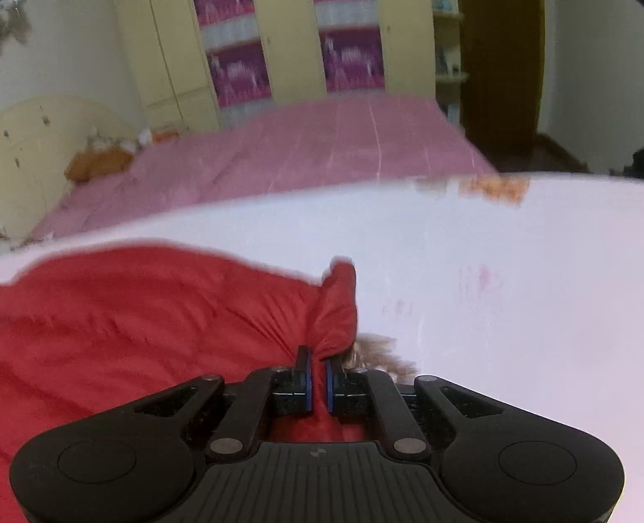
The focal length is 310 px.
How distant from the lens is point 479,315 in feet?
0.537

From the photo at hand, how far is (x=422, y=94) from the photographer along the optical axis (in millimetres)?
1830

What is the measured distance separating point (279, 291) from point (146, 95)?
7.909 feet

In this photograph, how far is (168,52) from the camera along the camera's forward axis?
1603 mm

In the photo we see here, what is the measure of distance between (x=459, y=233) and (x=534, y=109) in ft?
9.841

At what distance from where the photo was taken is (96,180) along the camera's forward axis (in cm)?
123.8

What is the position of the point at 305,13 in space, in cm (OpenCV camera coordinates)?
(-9.5, -154.8, 149.2)

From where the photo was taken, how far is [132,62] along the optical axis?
5.261ft

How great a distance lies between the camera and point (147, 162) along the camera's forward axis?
135.2cm

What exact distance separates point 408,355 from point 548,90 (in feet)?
10.173

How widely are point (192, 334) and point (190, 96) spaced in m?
2.258

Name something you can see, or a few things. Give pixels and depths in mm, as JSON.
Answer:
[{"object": "jacket", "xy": [130, 316], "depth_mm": 160}]

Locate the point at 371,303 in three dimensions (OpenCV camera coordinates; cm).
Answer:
(2.9, 2.4, 17.7)

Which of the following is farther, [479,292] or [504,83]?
[504,83]

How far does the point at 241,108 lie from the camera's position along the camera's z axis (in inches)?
76.21

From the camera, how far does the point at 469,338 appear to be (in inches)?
6.06

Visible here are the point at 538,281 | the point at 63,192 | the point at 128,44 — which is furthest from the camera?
the point at 128,44

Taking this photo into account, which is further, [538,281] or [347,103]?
[347,103]
